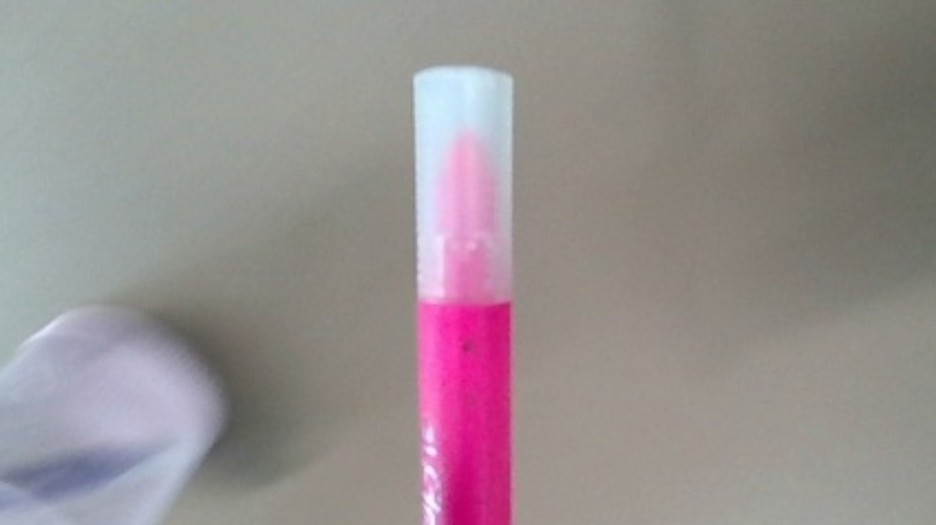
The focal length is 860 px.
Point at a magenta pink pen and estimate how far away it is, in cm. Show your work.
Location: (460, 100)
Opposite edges: (422, 457), (511, 457)
Size in pixels = 511 - 422 = 89 px
Physical size ~ 1.4 cm
Depth = focal length * physical size / size in pixels = 860 * 1.4 / 89 = 13.5 cm
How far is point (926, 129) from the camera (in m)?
0.242
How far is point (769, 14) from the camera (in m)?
0.230
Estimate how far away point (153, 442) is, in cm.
30.8
